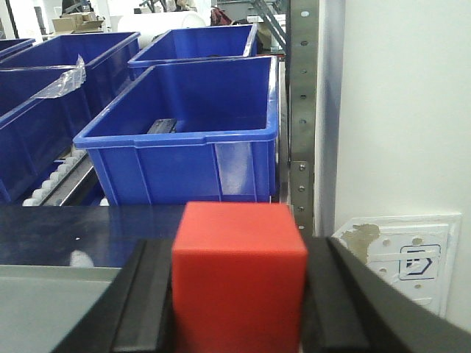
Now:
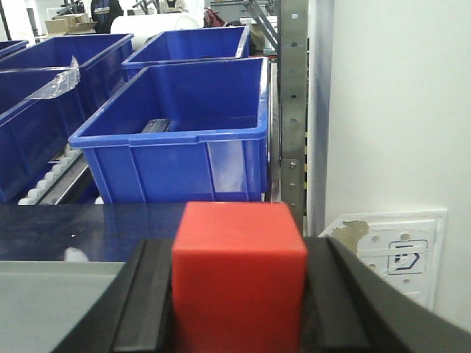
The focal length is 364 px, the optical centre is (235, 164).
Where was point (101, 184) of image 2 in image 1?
[106, 185]
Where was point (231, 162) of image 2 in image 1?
[239, 164]
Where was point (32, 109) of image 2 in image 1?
[37, 109]
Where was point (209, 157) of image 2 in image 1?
[216, 159]
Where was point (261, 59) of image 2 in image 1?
[269, 58]
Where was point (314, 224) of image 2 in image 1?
[322, 227]
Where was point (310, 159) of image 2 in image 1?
[319, 161]
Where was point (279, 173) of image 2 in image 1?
[288, 176]
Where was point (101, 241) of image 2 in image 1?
[105, 245]
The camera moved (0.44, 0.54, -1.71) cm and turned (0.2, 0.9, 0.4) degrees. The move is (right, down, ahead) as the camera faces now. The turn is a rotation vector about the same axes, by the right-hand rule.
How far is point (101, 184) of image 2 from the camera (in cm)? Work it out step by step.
Same point in image 1: (106, 185)
Lens distortion: small
With the camera's turn undone = (106, 185) rotated by (-0.2, -0.9, -0.4) degrees = (100, 187)
Parallax in y = 187 - 184 = 3 px, too small to triangulate
Depth by eye ~ 67.7 cm
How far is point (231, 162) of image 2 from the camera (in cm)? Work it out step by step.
Same point in image 1: (239, 164)
Lens distortion: small
With the camera's turn undone = (239, 164) rotated by (-0.2, -0.9, -0.4) degrees = (233, 165)
Parallax in y = 165 - 162 = 3 px, too small to triangulate
Depth by eye ~ 63.3 cm
